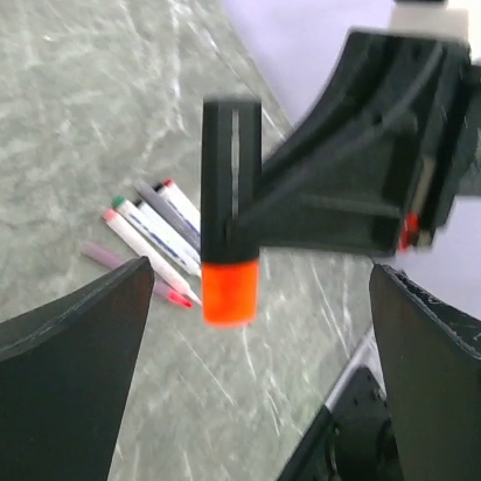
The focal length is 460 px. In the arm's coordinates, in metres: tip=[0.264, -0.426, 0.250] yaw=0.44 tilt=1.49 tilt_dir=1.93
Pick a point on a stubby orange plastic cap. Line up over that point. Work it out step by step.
Stubby orange plastic cap: at (229, 285)
Where the gripper would land: (16, 381)
Error right in the picture ≈ 0.024 m
Error up in the picture ≈ 0.018 m
Picture right, in the arm's axes = (cos(yaw), sin(yaw)) = (cos(0.44), sin(0.44)) = (0.905, 0.426)
Picture up, in the arm's axes = (-sin(yaw), cos(yaw)) = (-0.426, 0.905)
Move = error right × picture right + error up × picture up = 0.024 × (0.905, 0.426) + 0.018 × (-0.426, 0.905) = (0.014, 0.027) m
Target = tip + move = (0.264, -0.426) + (0.014, 0.027) = (0.278, -0.399) m
Distance to move = √(0.014² + 0.027²) = 0.030 m
Lined up before the move (within 0.02 m)? 0.030 ≥ 0.02, so no
